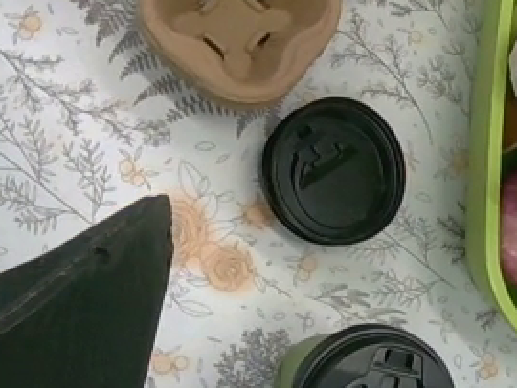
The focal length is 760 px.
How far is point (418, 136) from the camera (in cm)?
52.8
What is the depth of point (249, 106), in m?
0.436
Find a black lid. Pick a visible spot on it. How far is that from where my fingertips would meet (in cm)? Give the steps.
Where the fingertips would meet: at (355, 214), depth ~ 14.9 cm
Black lid: at (334, 161), depth ~ 47.9 cm
Ahead = object depth - fingertip depth = 47.9 - 14.9 = 33.0 cm
Right of the fingertips ~ -1.7 cm
Down from the fingertips ~ 0.9 cm
Total distance = sqrt(ahead**2 + right**2 + down**2) = sqrt(33.0**2 + (-1.7)**2 + 0.9**2) = 33.1 cm
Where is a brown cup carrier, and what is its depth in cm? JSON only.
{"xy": [240, 2], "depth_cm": 48.0}
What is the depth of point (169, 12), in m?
0.444
